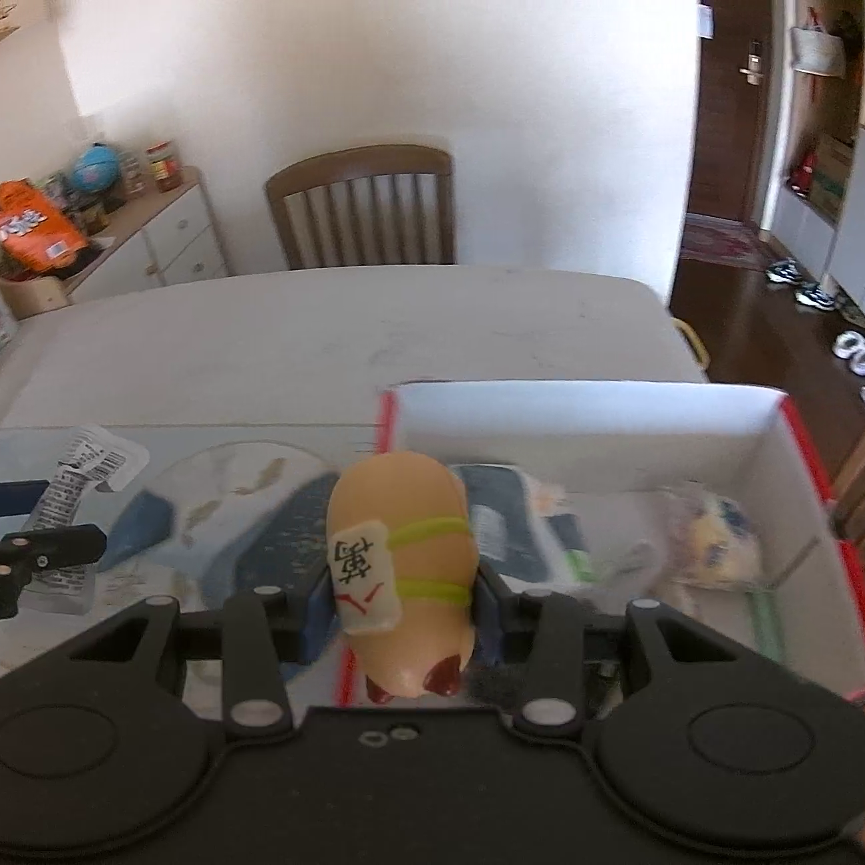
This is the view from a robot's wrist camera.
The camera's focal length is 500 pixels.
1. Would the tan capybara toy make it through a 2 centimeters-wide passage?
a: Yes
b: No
b: No
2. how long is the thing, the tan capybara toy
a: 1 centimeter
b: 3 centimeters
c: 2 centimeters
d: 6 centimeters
d: 6 centimeters
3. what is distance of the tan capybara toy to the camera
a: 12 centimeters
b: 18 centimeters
a: 12 centimeters
